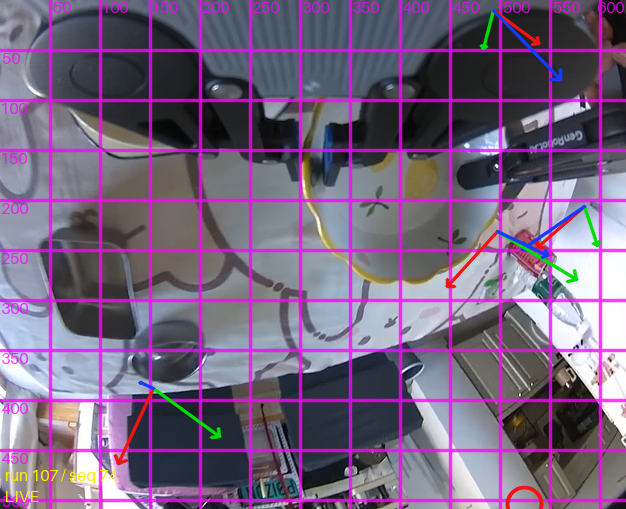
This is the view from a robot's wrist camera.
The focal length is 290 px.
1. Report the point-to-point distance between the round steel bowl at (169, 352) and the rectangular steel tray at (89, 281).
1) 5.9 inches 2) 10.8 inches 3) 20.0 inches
1)
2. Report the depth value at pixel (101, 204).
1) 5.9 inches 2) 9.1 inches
2)
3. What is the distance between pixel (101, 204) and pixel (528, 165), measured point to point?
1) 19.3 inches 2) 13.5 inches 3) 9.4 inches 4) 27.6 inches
2)
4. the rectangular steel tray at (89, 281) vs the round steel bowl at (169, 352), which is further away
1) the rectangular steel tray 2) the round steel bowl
2)
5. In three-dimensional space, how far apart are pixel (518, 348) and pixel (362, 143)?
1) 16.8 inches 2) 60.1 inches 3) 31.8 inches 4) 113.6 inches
4)
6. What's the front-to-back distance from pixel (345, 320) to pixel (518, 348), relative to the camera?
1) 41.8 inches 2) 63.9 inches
2)
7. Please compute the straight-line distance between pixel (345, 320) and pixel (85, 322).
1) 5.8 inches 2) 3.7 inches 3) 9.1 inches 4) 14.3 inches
4)
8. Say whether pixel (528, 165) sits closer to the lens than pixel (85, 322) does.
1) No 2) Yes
2)
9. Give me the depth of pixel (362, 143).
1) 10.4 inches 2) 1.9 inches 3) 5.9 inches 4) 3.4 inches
4)
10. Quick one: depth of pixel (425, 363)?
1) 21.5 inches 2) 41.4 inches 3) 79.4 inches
3)
